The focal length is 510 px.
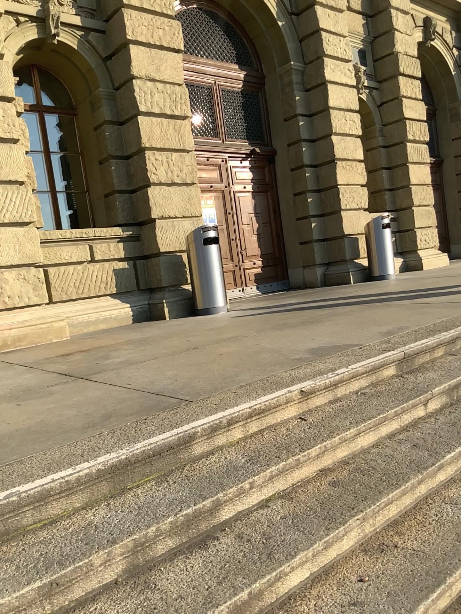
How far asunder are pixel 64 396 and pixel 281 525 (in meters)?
1.46

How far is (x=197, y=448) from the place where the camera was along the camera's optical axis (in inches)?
85.6

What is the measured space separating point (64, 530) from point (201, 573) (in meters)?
0.46

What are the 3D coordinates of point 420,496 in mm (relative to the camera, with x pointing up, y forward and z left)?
(-815, 2115, -792)

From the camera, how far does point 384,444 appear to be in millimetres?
2375

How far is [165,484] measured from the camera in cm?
191

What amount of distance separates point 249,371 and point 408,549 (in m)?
1.38

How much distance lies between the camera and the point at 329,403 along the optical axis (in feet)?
8.67

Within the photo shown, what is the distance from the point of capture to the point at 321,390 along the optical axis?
8.97 feet

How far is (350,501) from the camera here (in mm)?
1923

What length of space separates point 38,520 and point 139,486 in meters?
0.37

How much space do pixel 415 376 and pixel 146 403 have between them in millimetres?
1571

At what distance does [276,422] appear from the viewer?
7.95 feet

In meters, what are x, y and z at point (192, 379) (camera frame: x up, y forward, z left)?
(-0.46, 2.95, 0.22)

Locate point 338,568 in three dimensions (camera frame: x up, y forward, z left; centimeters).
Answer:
(-90, 171, -37)

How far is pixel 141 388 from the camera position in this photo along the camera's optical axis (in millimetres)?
2814

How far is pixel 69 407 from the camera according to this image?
8.34ft

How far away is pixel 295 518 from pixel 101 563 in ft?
2.27
